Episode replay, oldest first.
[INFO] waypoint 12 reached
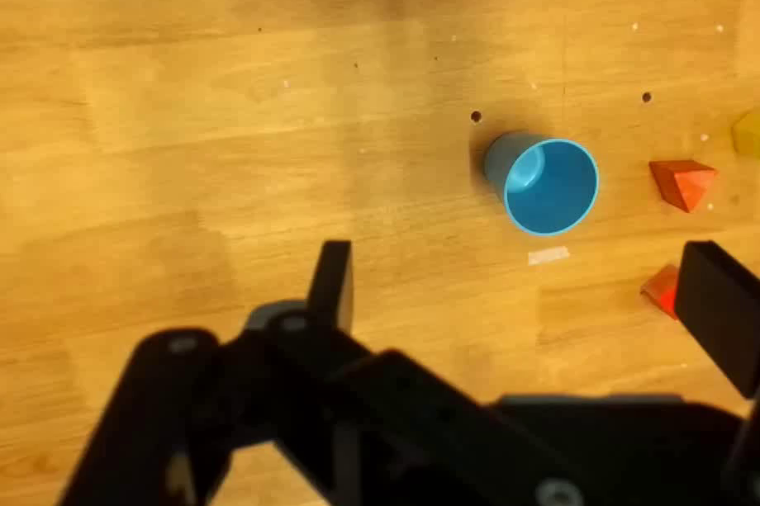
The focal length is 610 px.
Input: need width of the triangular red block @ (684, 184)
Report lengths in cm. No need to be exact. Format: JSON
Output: {"result_cm": 6}
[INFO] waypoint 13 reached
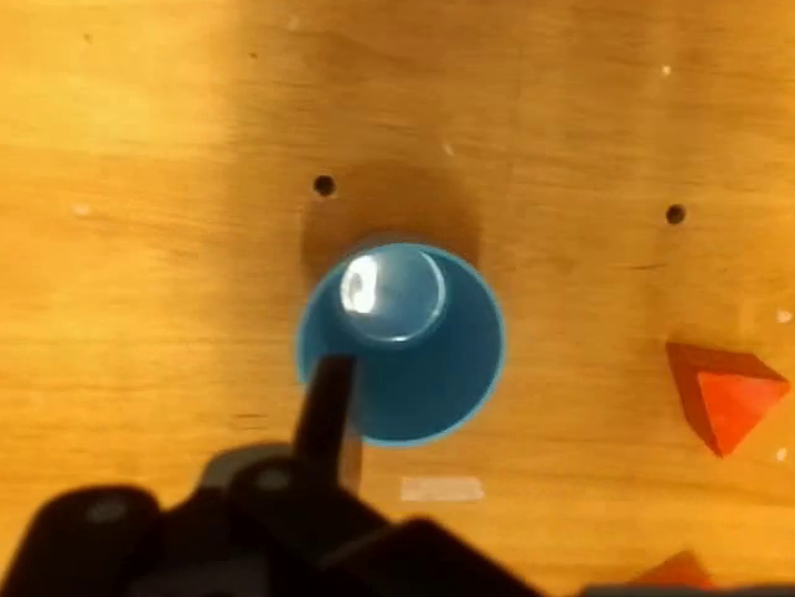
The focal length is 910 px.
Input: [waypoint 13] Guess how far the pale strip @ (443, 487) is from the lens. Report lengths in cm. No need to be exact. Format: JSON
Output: {"result_cm": 45}
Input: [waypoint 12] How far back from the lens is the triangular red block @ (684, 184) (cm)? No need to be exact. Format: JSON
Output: {"result_cm": 53}
